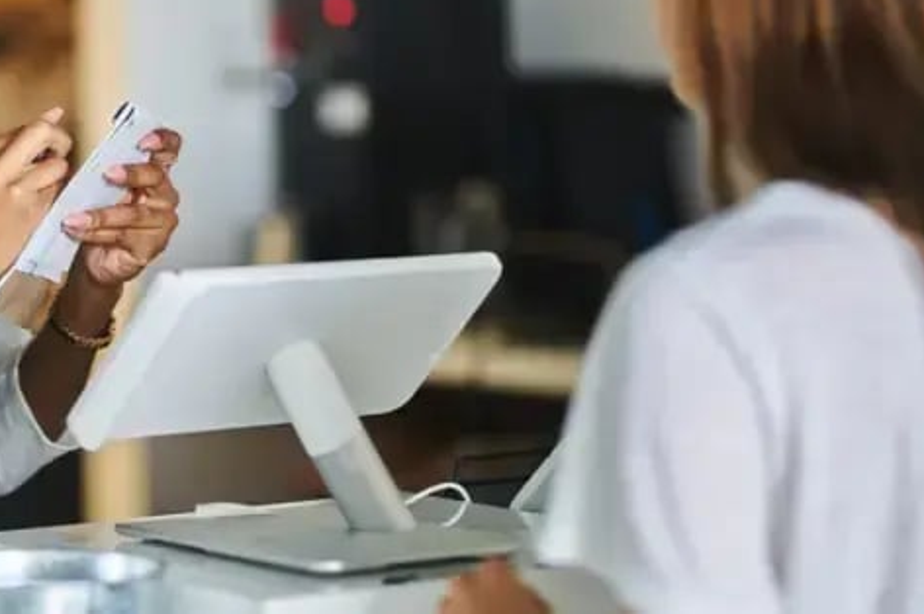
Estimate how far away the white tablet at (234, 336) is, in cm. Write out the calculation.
Edge pixels: (69, 433), (499, 260)
Actual size ≈ 30.5 cm
Apparent size = √((499 − 69)² + (433 − 260)²) = 463 px
Focal length ≈ 3290 px
Distance from the camera = focal length × actual size ÷ apparent size = 3290 × 30.5 ÷ 463 = 216.7 cm
